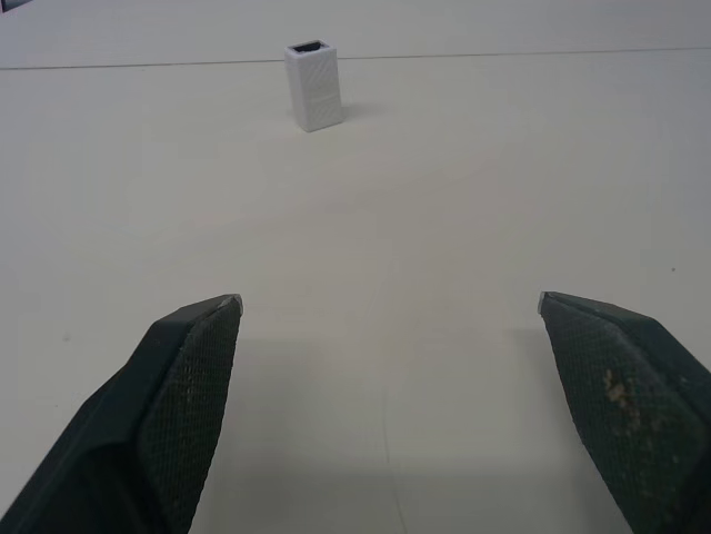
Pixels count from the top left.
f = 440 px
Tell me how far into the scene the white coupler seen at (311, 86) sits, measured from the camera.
194 mm or so.
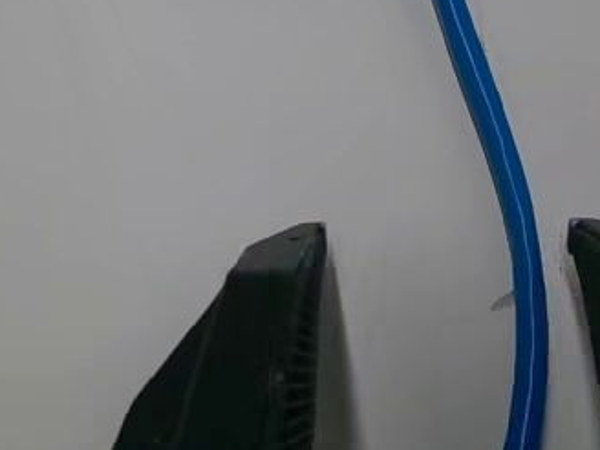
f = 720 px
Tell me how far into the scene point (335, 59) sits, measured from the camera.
120 mm or so.
